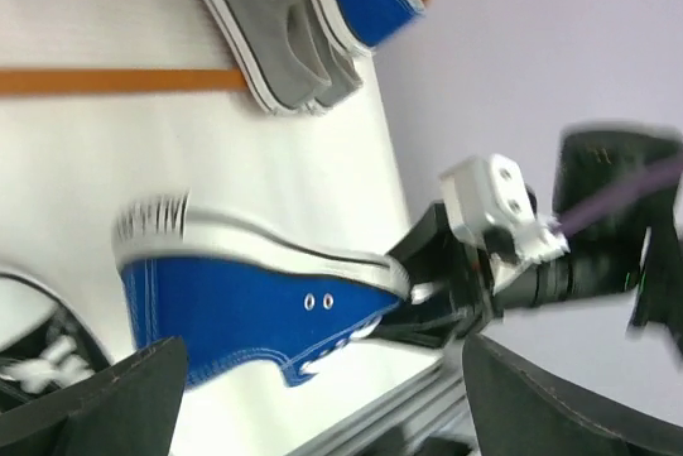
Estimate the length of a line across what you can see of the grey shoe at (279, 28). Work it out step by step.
Actual size ≈ 8.6 cm
Endpoints: (234, 53), (305, 15)
Size in pixels = √((305 − 234)² + (53 − 15)²) = 81 px
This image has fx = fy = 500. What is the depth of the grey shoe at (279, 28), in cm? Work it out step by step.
Distance = focal length × actual size / size in pixels = 500 × 8.6 / 81 = 53.1 cm
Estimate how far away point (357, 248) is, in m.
0.69
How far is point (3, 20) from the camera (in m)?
0.39
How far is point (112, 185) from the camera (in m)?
0.44
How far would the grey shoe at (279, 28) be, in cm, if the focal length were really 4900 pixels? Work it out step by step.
Distance = focal length × actual size / size in pixels = 4900 × 8.6 / 81 = 520.2 cm
